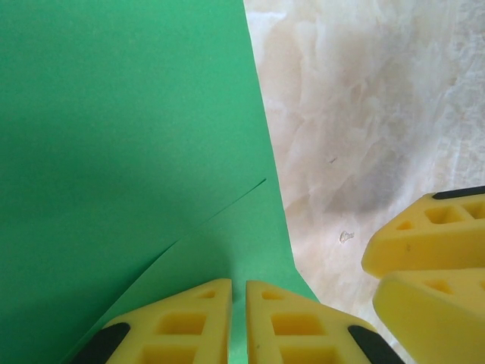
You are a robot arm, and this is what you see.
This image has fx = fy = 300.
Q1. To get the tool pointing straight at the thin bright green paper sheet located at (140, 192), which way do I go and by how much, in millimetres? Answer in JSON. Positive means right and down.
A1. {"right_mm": -24, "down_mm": -38}

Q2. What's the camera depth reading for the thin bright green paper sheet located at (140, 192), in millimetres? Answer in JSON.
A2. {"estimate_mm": 72}

